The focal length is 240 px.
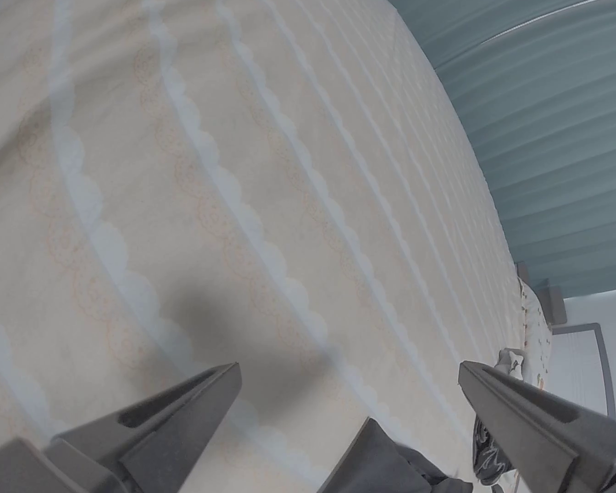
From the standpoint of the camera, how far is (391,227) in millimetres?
255

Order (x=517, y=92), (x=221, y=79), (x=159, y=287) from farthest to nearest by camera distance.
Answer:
(x=517, y=92)
(x=221, y=79)
(x=159, y=287)

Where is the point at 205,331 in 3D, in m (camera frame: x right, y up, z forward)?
(-0.057, -0.045, 0.123)

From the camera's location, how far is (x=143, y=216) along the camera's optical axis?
0.116 metres

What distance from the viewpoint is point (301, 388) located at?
0.147 metres

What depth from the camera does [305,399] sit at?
0.479 feet

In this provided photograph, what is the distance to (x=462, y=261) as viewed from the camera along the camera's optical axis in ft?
1.286

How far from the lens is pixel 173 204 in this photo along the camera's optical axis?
0.128m

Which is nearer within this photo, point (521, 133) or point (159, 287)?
point (159, 287)

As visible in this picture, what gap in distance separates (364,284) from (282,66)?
22.6 cm

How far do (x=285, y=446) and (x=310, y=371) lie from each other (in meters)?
0.054

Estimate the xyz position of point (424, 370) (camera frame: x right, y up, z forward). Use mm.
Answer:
(132, -146, 236)

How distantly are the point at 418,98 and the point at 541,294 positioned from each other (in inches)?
62.23

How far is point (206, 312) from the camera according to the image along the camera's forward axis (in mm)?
126

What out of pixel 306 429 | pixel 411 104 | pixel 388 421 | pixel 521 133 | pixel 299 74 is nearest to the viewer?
pixel 306 429

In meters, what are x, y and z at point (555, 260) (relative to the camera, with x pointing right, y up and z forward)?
(1.551, -0.080, 1.010)

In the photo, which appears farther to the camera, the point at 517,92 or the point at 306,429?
the point at 517,92

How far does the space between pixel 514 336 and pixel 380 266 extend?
81.5 cm

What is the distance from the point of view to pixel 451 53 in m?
0.902

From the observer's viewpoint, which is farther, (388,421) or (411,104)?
(411,104)

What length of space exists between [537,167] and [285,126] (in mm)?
1461

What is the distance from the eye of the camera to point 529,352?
645mm

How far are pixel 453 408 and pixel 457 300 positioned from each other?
0.172m
